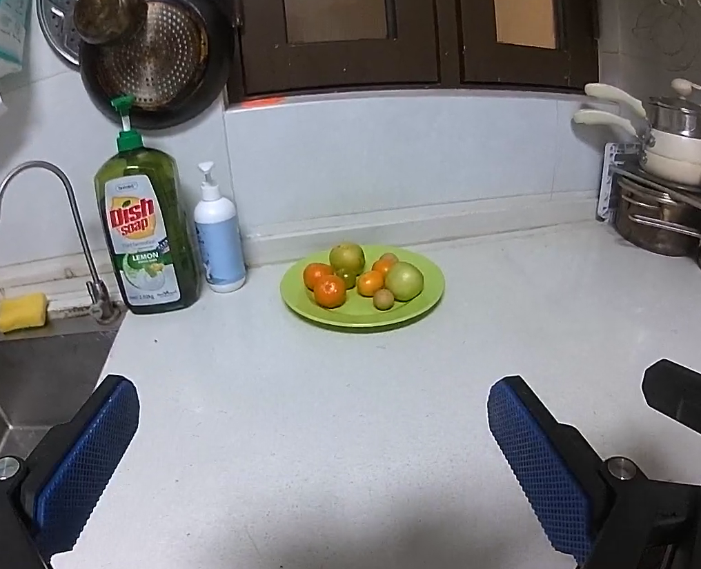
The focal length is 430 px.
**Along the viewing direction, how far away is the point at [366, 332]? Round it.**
0.51 meters

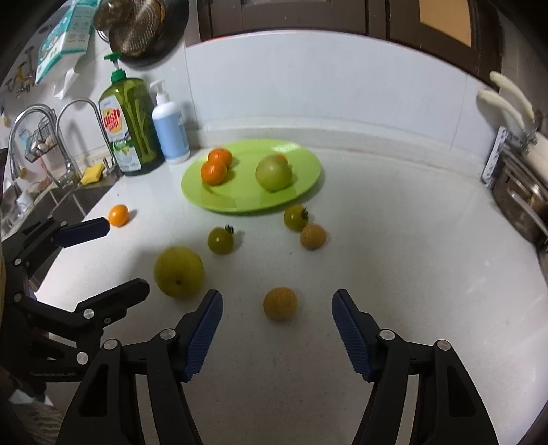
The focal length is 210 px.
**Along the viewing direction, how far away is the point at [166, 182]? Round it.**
0.35 meters

